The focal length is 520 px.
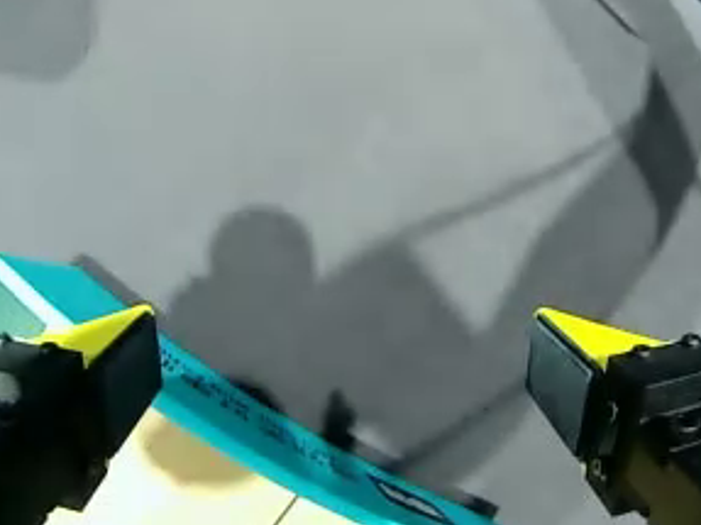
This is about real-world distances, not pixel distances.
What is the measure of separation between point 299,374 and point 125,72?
25.3cm

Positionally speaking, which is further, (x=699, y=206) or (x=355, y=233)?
(x=699, y=206)

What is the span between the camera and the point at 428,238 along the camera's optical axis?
384 millimetres

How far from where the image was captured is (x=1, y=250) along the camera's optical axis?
0.317 m

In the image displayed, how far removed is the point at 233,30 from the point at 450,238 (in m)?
0.231

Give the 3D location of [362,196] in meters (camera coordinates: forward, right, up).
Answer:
(0.375, 0.009, 0.048)

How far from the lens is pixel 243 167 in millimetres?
358

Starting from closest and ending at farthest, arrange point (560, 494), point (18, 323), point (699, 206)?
point (18, 323) < point (560, 494) < point (699, 206)

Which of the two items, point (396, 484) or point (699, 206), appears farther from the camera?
point (699, 206)

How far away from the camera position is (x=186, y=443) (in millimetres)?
335

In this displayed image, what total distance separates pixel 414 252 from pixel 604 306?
0.183 m

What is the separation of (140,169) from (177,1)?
138 millimetres

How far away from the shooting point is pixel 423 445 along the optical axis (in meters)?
0.375

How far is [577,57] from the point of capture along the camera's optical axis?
42.3 cm

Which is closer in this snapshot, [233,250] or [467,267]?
[233,250]

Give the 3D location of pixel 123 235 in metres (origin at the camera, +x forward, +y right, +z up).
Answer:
(0.338, -0.158, 0.012)

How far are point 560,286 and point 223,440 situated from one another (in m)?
0.303

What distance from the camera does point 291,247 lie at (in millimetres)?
363

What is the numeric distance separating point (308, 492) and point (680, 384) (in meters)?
0.179

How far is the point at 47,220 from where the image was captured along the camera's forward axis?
0.326m

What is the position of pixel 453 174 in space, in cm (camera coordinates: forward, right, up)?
(39.1, 7.9, 6.7)

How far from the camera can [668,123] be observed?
1.456ft

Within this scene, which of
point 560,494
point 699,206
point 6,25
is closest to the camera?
point 6,25
